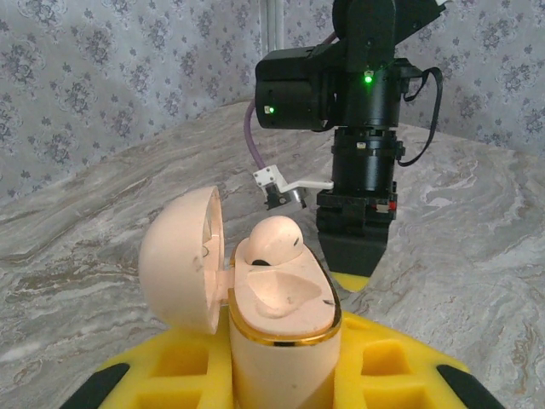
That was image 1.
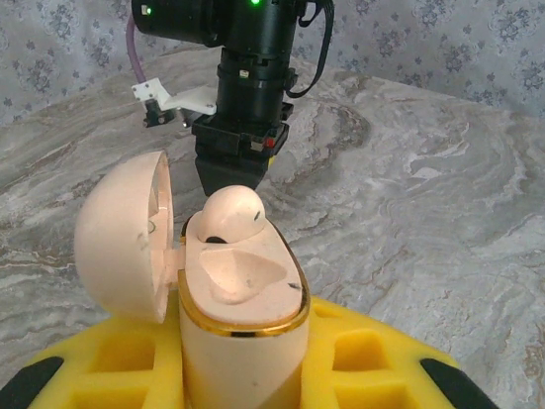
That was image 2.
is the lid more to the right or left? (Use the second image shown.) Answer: left
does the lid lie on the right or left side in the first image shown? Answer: left
